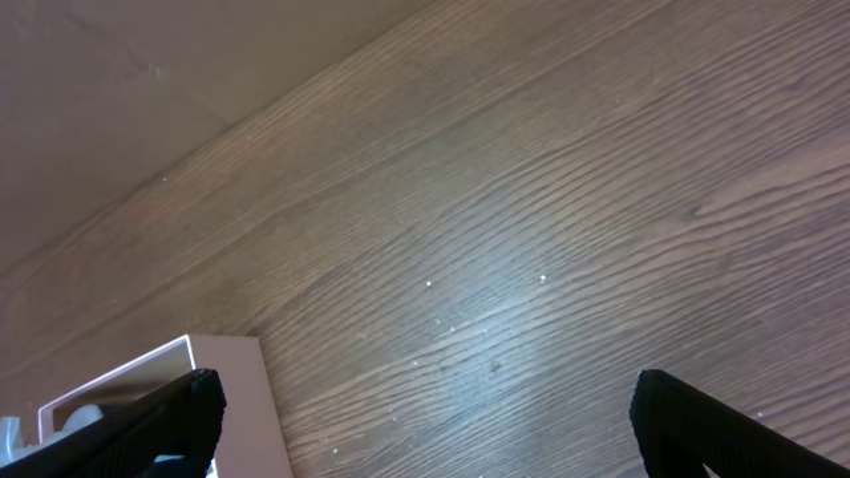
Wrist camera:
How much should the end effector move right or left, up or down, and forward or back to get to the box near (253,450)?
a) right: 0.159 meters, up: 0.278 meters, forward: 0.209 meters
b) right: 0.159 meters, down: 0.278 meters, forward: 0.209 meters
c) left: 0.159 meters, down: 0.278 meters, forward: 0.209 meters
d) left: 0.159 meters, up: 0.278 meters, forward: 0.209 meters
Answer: c
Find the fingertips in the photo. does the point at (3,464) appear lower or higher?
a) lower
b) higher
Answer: a
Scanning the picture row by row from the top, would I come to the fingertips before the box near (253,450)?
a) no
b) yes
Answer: b
